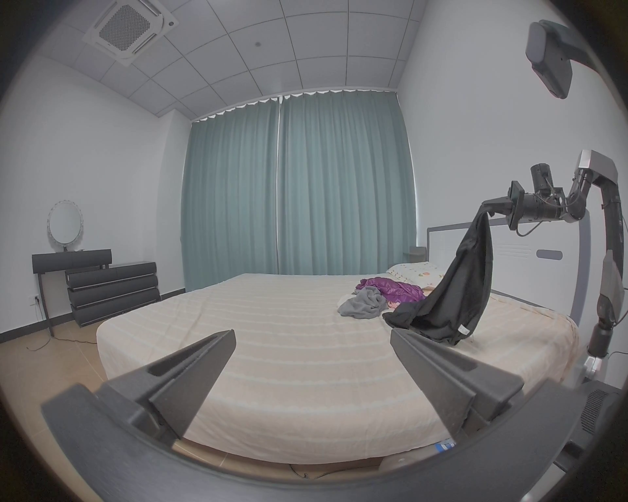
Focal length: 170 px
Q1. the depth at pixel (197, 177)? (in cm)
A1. 212.9 cm

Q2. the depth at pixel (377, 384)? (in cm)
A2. 31.6 cm

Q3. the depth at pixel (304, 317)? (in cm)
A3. 70.6 cm

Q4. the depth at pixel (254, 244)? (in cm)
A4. 205.4 cm

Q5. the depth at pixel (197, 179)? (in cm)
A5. 213.1 cm

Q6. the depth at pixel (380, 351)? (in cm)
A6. 44.2 cm

